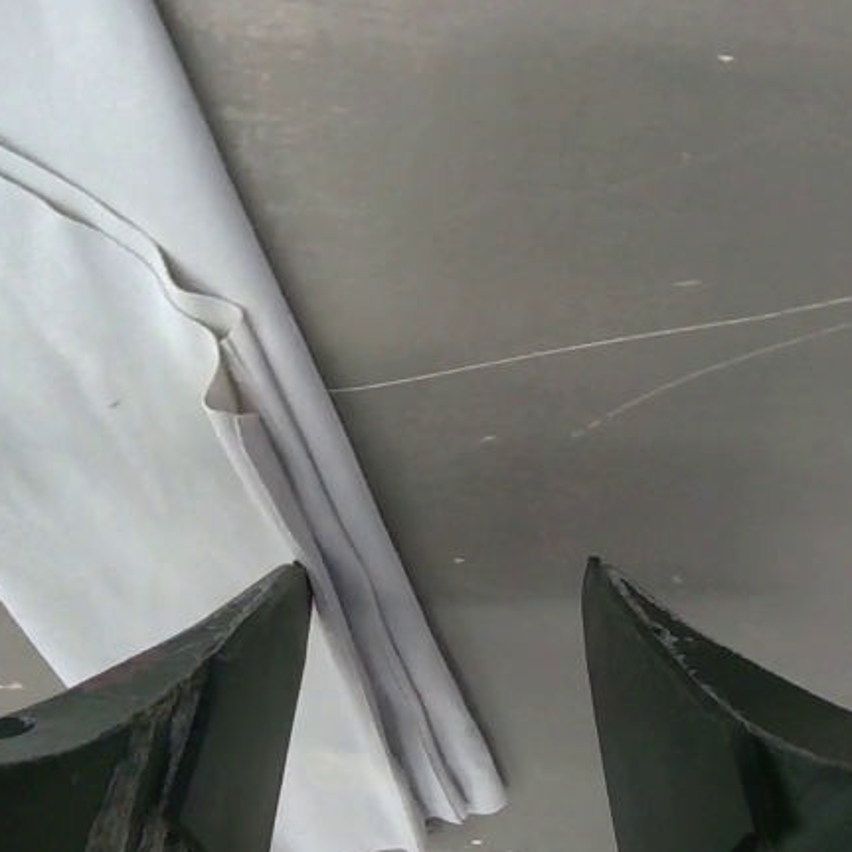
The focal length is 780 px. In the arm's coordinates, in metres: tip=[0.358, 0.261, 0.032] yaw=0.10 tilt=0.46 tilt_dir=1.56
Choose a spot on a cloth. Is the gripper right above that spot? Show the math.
Cloth: pixel (119, 433)
Spot straight below the gripper: (442, 542)
Gap right in the image ~ -0.063 m
Gap up in the image ~ 0.024 m
Image right, in the arm's axes = (cos(yaw), sin(yaw)) = (cos(0.10), sin(0.10)) = (0.995, 0.100)
Image up, in the arm's axes = (-sin(yaw), cos(yaw)) = (-0.100, 0.995)
Move = gap right * image right + gap up * image up = -0.063 * (0.995, 0.100) + 0.024 * (-0.100, 0.995) = (-0.065, 0.018) m
New position = tip + move = (0.358, 0.261) + (-0.065, 0.018) = (0.293, 0.279) m
Length of the move = sqrt((-0.065)**2 + 0.018**2) = 0.067 m
Lined up (within 0.02 m)? 0.067 >= 0.02, so no
